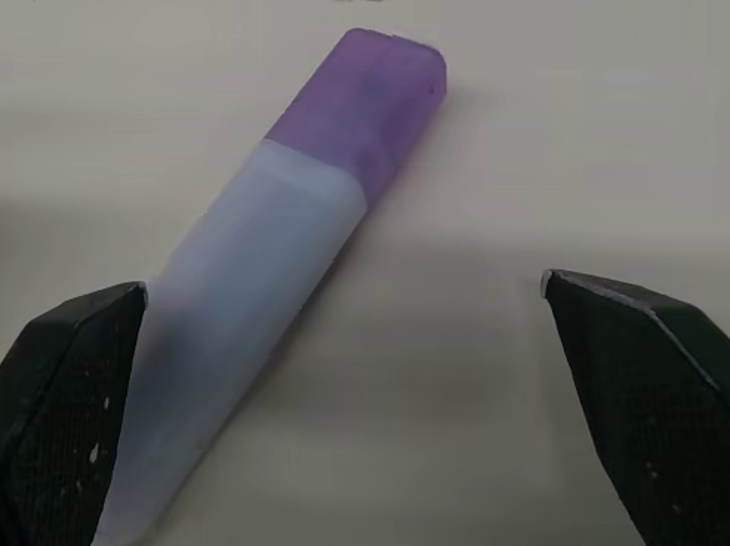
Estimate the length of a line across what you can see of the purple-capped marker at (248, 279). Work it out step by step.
Physical span ≈ 2.7 cm
Opposite edges: (185, 236), (298, 313)
Span in the image = √((298 - 185)² + (313 - 236)²) = 137 px
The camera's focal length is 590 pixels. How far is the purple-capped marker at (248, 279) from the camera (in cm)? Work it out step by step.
Depth = focal length × physical span / span in the image = 590 × 2.7 / 137 = 11.6 cm
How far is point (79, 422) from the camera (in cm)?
7.2
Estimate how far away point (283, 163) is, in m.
0.115
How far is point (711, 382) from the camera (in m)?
0.063
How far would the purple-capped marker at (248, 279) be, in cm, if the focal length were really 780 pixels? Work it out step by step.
Depth = focal length × physical span / span in the image = 780 × 2.7 / 137 = 15.4 cm
